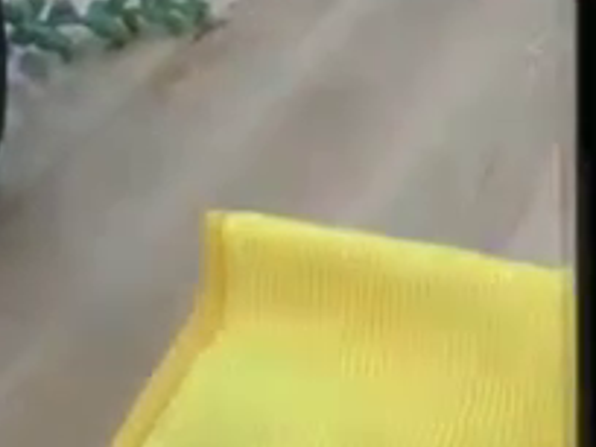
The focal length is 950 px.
What's the camera's distance to the spot at (492, 170)?
[A] 9 cm
[B] 28 cm
[C] 16 cm
=> B
From the camera, how far is the spot at (343, 381)?
[A] 43 cm
[B] 92 cm
[C] 20 cm
=> C
If I drew a straight line from the spot at (144, 89) to the spot at (27, 404), how long would it be?
[A] 7 cm
[B] 4 cm
[C] 13 cm
=> C
